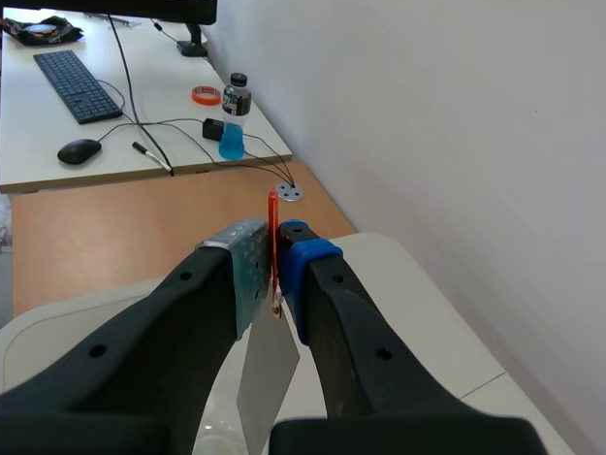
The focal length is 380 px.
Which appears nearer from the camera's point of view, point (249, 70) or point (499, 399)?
point (499, 399)

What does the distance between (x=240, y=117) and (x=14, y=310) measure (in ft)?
2.04

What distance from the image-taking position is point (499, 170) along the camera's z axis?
0.59m

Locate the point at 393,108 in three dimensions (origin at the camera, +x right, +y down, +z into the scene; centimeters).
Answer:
(18.2, -24.1, 76.1)

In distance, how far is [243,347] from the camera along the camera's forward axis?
1.402 ft

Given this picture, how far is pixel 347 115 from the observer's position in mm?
889

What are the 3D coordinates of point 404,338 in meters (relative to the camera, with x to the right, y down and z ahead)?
(0.133, 0.145, 0.494)

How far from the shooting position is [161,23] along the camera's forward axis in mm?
1543

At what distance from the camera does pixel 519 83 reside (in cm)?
54.0

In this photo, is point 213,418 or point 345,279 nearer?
point 345,279

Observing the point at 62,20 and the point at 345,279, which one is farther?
the point at 62,20

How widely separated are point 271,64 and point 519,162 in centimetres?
81.7

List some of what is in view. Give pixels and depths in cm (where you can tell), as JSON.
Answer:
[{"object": "keyboard", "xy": [79, 83], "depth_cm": 109.1}, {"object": "bottle", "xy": [234, 114], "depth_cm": 93.9}, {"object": "plate", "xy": [267, 383]}]

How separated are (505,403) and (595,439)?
0.740 ft

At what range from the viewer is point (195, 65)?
4.480 ft

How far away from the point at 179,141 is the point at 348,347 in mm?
1051

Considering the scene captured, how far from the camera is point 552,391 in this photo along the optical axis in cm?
58.8

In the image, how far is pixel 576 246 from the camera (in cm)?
51.7
